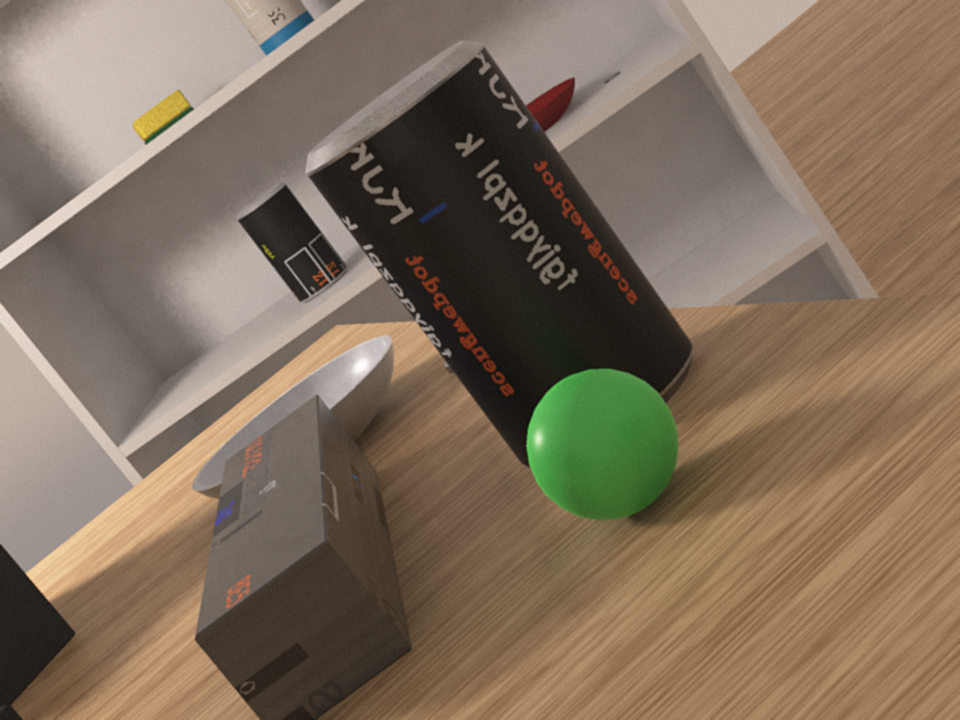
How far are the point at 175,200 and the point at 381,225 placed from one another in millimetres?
1509

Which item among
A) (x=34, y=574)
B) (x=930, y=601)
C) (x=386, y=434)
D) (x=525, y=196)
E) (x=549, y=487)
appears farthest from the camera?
(x=34, y=574)

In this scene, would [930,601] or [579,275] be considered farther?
[579,275]

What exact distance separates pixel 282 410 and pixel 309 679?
338mm

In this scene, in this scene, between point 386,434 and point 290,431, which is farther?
point 386,434

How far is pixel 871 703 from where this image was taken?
28.3 cm

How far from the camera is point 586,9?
6.154 ft

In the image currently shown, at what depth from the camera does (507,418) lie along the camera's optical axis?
493 mm

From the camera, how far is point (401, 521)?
560mm

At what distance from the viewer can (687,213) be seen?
1.938m

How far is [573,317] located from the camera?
475 millimetres

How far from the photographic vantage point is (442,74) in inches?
18.21

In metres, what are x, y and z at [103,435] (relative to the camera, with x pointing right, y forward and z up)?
(-0.405, 1.743, -0.081)

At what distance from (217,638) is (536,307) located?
130 mm

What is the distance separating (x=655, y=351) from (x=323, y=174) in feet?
0.367

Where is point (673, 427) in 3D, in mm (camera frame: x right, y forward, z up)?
(50, 420, -17)

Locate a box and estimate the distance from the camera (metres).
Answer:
[301,571], 0.439 metres

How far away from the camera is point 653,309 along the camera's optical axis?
1.613 ft
